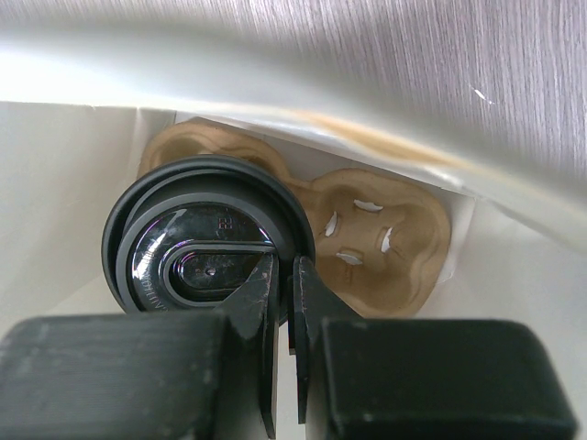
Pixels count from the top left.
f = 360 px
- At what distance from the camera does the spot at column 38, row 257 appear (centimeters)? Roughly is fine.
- 32 centimeters.
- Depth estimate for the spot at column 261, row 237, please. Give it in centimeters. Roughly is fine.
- 14 centimeters.
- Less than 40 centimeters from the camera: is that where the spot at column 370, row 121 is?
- Yes.
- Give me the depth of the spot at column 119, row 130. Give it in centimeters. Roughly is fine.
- 28 centimeters.
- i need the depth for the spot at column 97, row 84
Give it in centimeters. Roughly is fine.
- 27 centimeters.
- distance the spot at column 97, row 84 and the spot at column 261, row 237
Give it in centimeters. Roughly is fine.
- 22 centimeters.
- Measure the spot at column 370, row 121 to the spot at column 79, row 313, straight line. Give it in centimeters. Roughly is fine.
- 32 centimeters.
